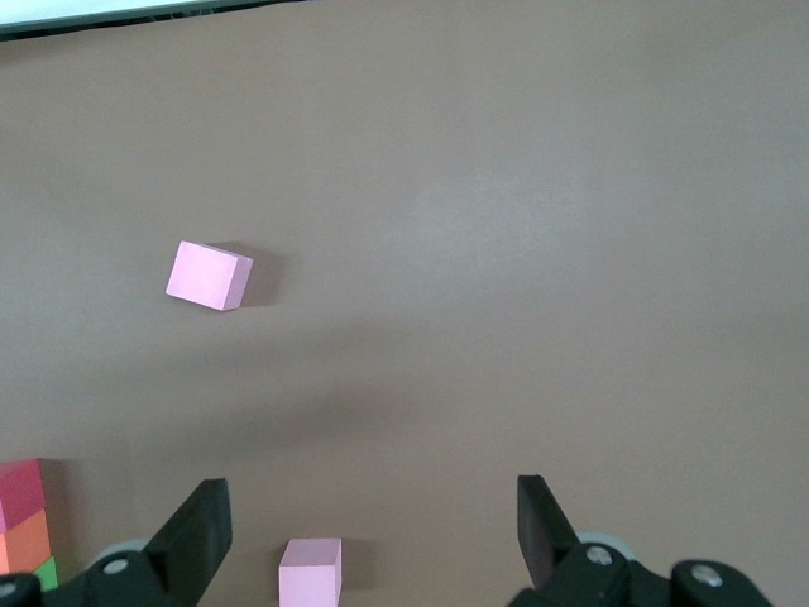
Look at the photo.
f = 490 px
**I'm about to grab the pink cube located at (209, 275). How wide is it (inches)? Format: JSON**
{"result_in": 3.0}

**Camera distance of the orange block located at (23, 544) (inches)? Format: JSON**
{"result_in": 21.5}

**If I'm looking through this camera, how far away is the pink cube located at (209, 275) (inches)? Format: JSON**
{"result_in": 20.2}

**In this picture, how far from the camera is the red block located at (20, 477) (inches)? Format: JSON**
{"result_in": 21.9}

